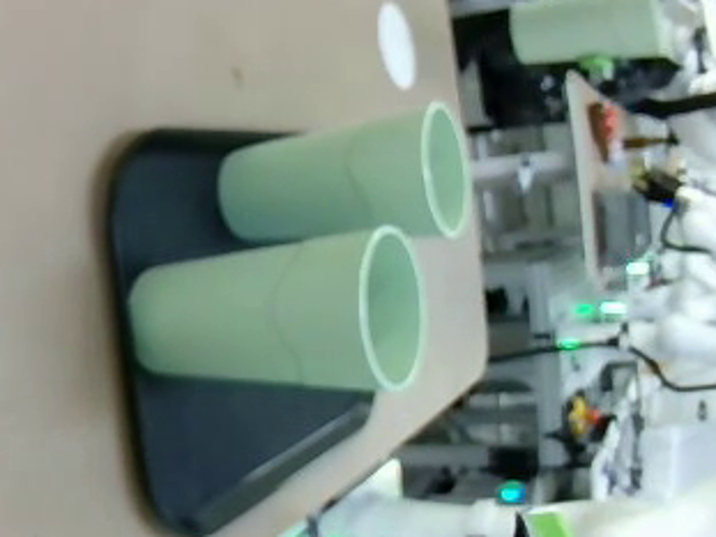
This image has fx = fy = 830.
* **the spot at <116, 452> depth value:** 0.527 m
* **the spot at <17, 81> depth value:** 0.474 m
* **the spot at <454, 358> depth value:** 1.044 m
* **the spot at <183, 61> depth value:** 0.640 m
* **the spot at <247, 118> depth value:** 0.701 m
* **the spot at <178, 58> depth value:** 0.636 m
